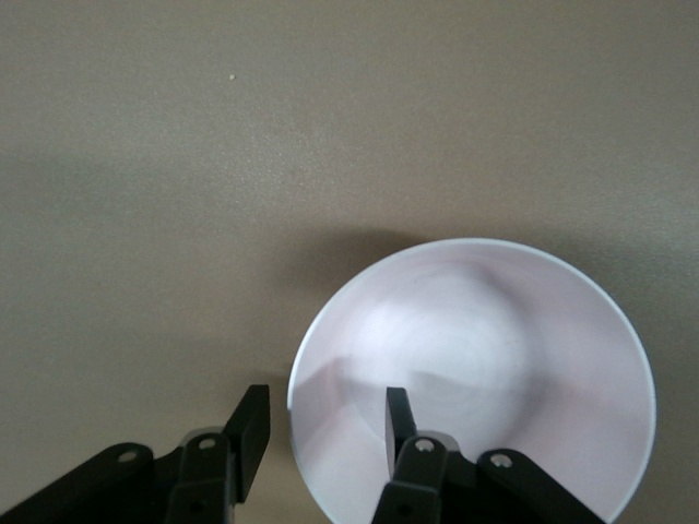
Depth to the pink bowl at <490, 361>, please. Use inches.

About 7.0 inches

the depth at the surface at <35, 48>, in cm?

About 17.9 centimeters

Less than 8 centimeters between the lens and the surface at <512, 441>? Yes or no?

No

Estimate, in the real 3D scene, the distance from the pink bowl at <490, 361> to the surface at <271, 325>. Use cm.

About 9.5 centimeters

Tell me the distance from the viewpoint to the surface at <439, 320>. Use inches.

About 6.9 inches

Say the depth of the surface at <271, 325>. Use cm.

About 18.6 centimeters

